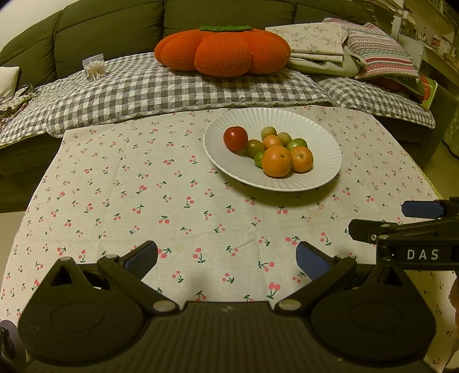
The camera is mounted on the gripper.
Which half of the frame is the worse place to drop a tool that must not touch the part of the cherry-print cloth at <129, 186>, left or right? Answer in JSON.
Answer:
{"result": "left"}
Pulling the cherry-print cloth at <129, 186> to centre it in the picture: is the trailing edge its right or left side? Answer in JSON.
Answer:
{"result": "left"}
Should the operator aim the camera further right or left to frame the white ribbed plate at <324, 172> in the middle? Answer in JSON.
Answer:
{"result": "right"}
